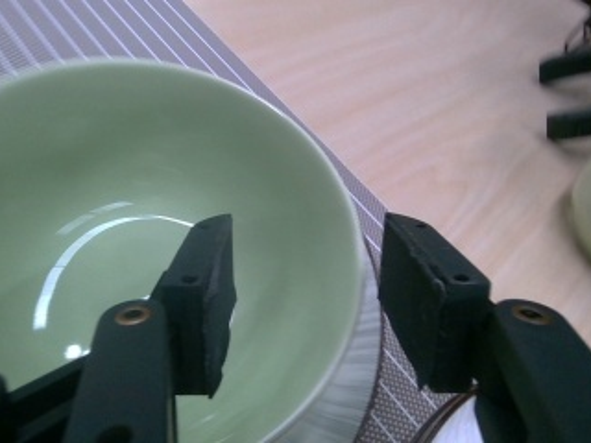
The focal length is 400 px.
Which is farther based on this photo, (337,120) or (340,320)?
(337,120)

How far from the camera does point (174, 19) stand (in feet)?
0.88

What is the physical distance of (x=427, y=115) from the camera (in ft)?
0.97

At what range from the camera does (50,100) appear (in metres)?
0.12

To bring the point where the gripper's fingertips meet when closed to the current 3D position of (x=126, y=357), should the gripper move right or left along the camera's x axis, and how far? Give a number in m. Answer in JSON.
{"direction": "left", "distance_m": 0.027}

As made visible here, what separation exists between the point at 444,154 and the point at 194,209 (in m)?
0.18

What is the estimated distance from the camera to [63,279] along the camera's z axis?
14.6 cm

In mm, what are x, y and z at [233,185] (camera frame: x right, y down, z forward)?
(-25, -14, 157)

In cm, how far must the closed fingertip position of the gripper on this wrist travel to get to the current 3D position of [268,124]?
5.0

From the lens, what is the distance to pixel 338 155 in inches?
9.64

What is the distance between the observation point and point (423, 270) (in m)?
0.08

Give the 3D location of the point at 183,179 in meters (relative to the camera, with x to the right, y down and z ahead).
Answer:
(-0.046, -0.017, 0.161)

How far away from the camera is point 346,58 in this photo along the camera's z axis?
0.999 ft

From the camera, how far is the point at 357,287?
94 millimetres

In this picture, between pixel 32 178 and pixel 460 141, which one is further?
pixel 460 141

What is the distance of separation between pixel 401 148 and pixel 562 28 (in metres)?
0.35

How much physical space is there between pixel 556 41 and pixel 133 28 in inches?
17.03

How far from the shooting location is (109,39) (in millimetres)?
238

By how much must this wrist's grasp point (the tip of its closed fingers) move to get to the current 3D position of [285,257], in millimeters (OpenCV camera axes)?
(-6, 6, 35)

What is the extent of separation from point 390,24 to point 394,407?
1.022ft

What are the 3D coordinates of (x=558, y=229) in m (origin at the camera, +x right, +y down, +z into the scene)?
(0.171, 0.005, 0.271)

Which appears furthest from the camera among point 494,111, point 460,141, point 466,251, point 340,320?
point 494,111

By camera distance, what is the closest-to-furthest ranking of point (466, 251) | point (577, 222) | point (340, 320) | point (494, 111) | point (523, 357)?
point (523, 357), point (340, 320), point (466, 251), point (577, 222), point (494, 111)

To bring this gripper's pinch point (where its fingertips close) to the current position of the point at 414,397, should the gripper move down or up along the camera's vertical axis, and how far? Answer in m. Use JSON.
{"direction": "down", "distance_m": 0.070}

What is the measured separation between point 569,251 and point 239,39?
10.16 inches

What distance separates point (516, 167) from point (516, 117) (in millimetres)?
62

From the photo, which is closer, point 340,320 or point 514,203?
point 340,320
